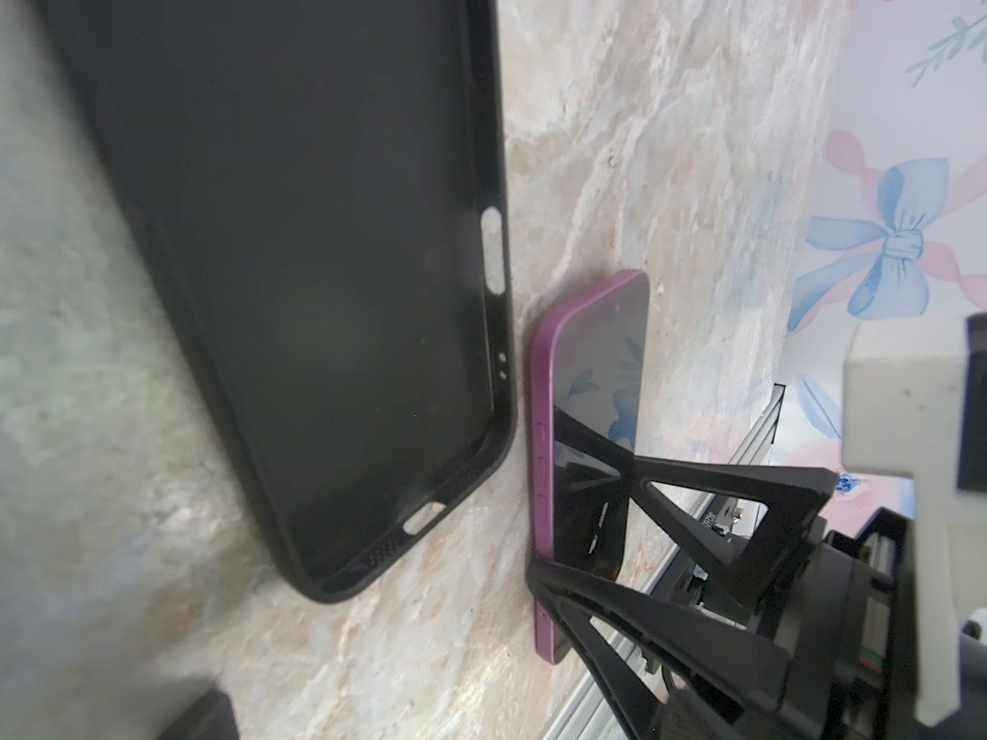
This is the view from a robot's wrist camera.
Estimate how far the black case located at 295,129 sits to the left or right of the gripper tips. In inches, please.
1.0 inches left
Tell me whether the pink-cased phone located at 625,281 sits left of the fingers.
Nope
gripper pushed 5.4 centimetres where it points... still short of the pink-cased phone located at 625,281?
Yep
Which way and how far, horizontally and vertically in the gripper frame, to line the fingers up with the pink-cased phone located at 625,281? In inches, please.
2.6 inches right, 2.3 inches up
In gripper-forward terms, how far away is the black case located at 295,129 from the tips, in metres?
Approximately 0.033 metres
